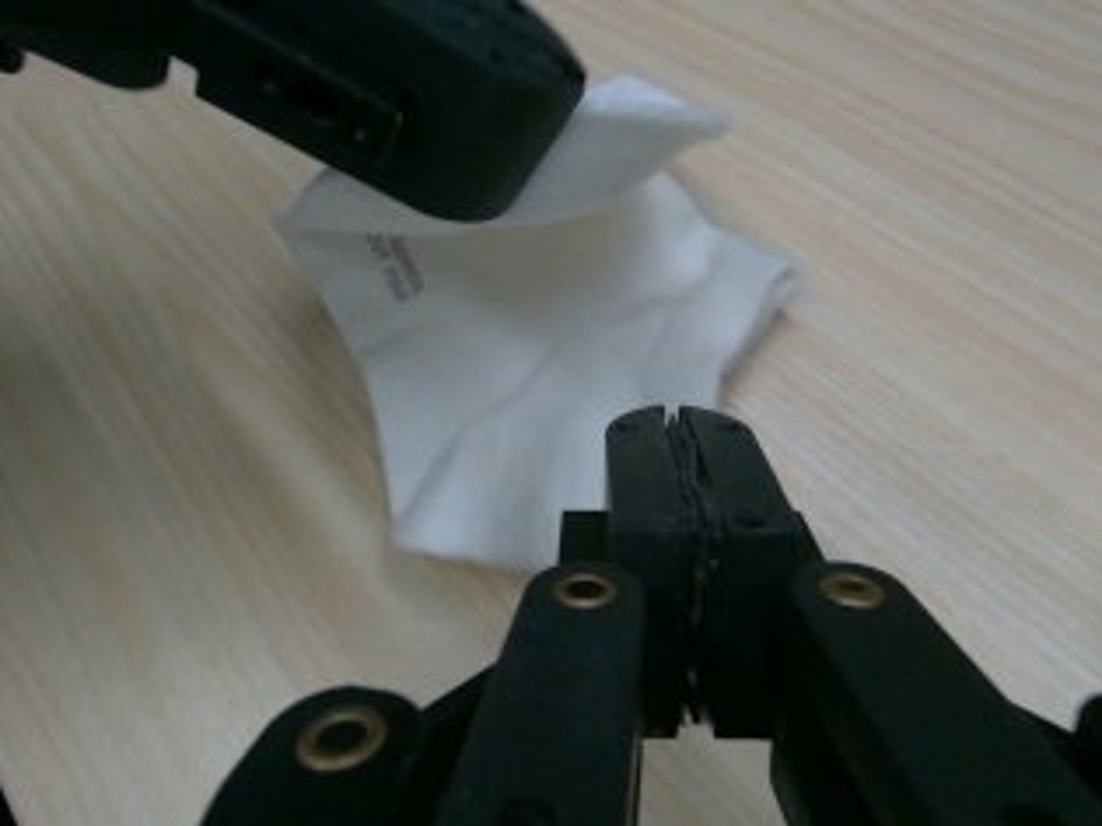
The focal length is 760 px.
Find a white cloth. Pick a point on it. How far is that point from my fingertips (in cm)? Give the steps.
Where the fingertips would meet: pixel (664, 463), depth ≈ 11.2 cm
White cloth: pixel (540, 376), depth ≈ 14.7 cm
Ahead = object depth − fingertip depth = 14.7 − 11.2 = 3.5 cm
Right of the fingertips ≈ -2.1 cm
Down from the fingertips ≈ -1.5 cm
Straight-line distance = √(ahead² + right² + down²) = √(3.5² + (-2.1)² + (-1.5)²) = 4.3 cm
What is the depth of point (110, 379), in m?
0.161
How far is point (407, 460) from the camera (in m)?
0.141
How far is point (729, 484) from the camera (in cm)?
7.9
